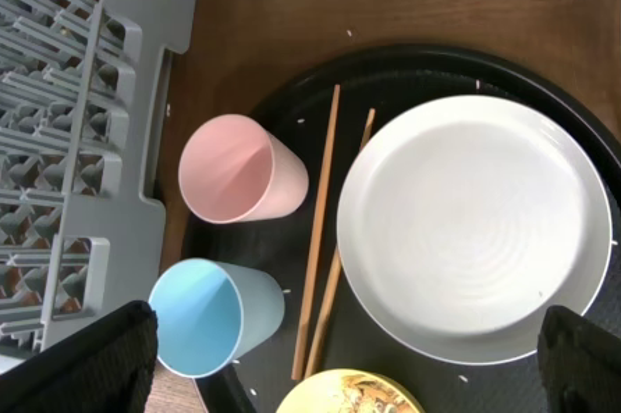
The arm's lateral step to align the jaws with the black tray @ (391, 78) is 1.4 in right.
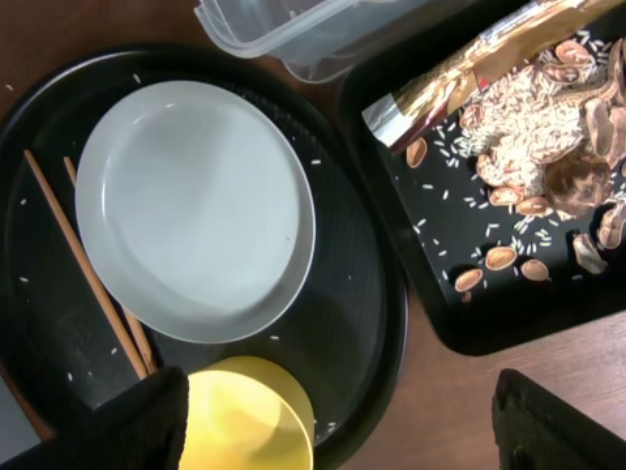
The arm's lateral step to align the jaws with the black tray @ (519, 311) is 4.6 in right.
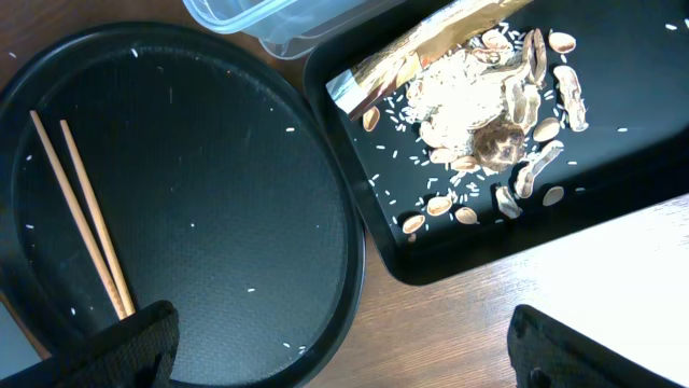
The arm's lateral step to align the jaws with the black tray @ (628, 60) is 7.8 in right.
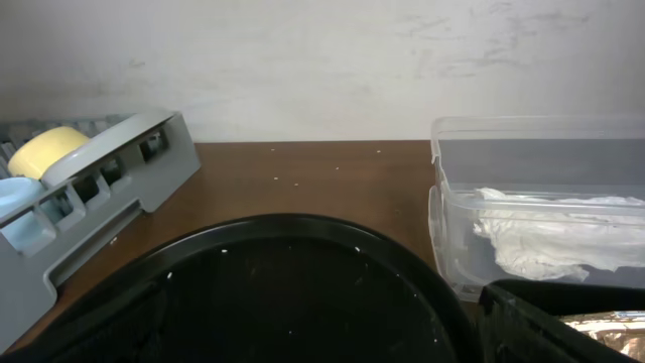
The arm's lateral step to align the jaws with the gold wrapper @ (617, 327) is 8.1 in right.
